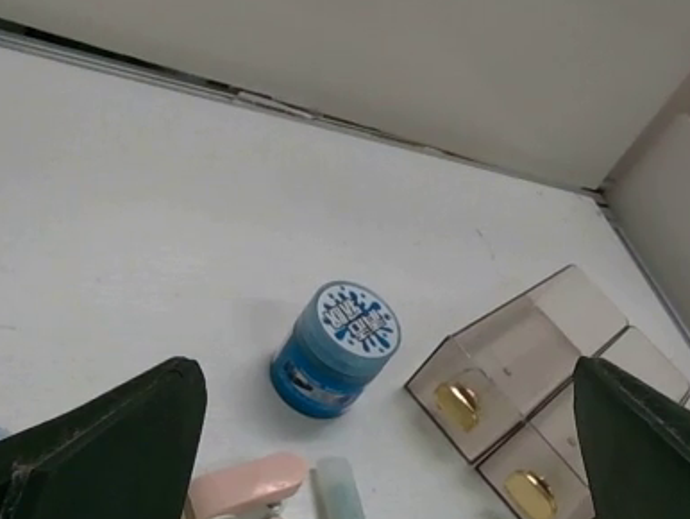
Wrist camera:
Q1. How much distance separates the camera from the point at (x=351, y=439)?
A1. 46.9 cm.

Q2. For this photo, is the point at (x=13, y=265) or the point at (x=295, y=81) closer to the camera?
A2. The point at (x=13, y=265).

Q3. From this vantage point, how far off is the point at (x=159, y=455)?
A3. 12.6 cm.

Q4. For this image, determine the depth of the point at (x=621, y=380).
A4. 11.8 cm.

Q5. From the camera's point of view, is the point at (x=324, y=475) more than 33 cm away?
A5. Yep.

Q6. Has the point at (x=622, y=255) got more than 40 cm of space between it and the camera?
A6. Yep.

